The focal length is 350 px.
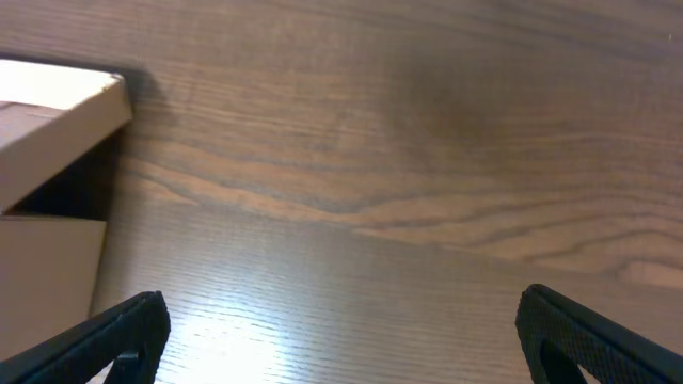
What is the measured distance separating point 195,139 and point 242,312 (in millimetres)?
159

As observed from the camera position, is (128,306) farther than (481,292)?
No

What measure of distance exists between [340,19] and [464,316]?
28.3 centimetres

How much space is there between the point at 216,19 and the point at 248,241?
8.25 inches

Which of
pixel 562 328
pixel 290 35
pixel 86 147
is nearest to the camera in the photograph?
pixel 562 328

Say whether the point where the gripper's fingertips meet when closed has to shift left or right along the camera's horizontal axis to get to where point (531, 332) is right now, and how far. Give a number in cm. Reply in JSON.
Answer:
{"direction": "right", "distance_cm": 5.0}

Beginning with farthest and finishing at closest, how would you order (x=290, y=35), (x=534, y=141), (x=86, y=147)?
(x=290, y=35), (x=534, y=141), (x=86, y=147)

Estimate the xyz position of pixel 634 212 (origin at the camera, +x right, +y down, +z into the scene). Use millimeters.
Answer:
(249, 19, 288)

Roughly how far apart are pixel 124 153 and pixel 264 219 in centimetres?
14.5

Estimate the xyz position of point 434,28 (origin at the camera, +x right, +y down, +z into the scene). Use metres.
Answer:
(0.088, -0.147, 0.312)

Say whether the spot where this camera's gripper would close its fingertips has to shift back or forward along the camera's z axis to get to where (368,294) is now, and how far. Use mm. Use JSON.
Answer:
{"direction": "forward", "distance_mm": 197}

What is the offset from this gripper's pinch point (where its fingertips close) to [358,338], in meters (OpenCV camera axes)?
(0.017, 0.089, 0.194)

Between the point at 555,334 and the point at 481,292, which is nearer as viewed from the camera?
the point at 555,334

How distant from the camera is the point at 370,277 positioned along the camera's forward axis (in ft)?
0.96

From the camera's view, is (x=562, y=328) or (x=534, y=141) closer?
(x=562, y=328)

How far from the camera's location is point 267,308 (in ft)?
0.97

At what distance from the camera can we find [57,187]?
12.40 inches

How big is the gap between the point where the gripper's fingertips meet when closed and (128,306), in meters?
0.05

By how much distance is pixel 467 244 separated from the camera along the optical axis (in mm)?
292

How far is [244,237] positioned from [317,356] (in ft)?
0.39

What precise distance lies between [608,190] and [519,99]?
0.352 feet

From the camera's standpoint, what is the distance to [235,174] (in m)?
0.31

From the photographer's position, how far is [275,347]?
29.2 cm

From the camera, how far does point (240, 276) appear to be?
0.981 ft

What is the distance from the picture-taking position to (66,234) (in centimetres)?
26.7

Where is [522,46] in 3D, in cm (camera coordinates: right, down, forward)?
(16.5, -12.9, 30.7)

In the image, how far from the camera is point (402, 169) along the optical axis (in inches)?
11.87
